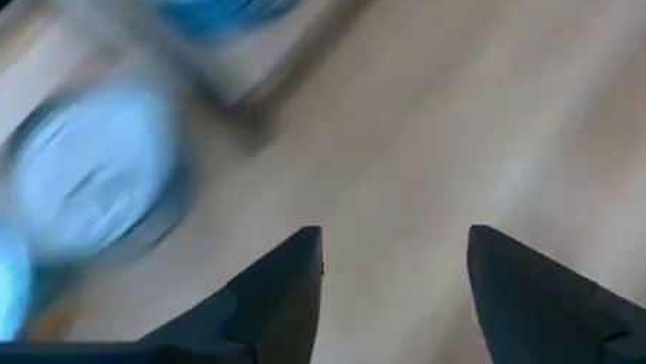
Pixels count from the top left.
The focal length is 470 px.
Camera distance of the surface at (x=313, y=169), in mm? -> 245 mm
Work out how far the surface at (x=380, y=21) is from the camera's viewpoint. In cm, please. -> 26.5 cm
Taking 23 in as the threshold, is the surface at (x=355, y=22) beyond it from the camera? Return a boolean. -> False
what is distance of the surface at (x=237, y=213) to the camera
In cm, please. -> 24.5 cm
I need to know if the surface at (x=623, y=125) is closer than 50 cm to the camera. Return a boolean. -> True
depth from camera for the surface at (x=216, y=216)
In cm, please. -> 24.6 cm
